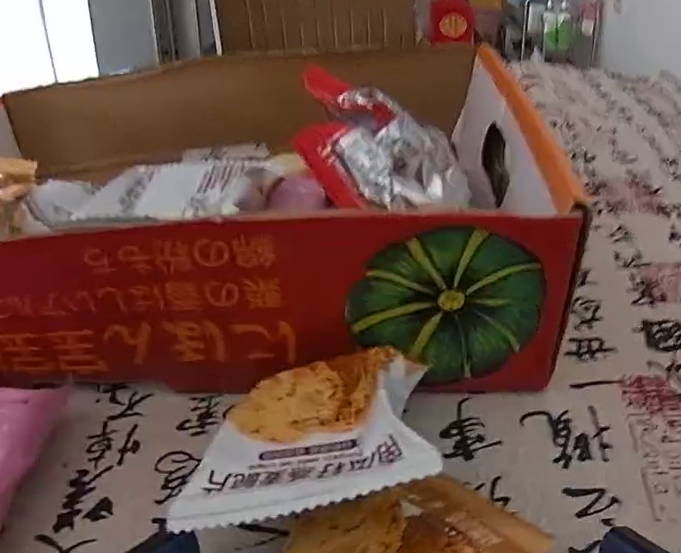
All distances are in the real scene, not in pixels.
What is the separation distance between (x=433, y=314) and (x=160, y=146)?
27.8cm

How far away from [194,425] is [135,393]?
0.100ft

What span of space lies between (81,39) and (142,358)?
2747 mm

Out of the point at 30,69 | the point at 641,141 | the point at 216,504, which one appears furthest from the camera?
the point at 30,69

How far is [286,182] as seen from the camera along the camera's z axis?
0.212 metres

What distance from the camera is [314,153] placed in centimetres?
17.8

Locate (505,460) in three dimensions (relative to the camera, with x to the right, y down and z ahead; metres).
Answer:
(0.049, 0.055, 0.174)

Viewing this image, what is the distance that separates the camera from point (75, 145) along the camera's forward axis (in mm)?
390

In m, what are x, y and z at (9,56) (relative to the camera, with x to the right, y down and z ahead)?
(-1.556, -1.096, 2.461)

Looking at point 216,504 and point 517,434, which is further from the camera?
point 517,434

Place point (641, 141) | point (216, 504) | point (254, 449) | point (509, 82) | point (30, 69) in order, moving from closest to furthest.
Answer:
point (216, 504)
point (254, 449)
point (509, 82)
point (641, 141)
point (30, 69)

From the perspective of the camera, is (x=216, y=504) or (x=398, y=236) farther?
(x=398, y=236)

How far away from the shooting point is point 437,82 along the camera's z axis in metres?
0.356

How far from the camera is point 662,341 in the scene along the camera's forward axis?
0.710 feet

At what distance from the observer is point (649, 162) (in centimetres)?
37.4

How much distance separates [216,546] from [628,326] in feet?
0.577

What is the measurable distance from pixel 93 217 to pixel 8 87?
295.5 cm

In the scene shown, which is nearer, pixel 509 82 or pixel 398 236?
pixel 398 236

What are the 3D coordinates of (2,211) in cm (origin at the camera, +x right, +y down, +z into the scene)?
(-12.6, -2.9, 20.4)

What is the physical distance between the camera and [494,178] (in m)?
0.266

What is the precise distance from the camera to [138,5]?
9.630 feet

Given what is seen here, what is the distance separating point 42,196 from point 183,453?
6.55 inches

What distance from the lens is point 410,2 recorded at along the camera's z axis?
109.4 centimetres
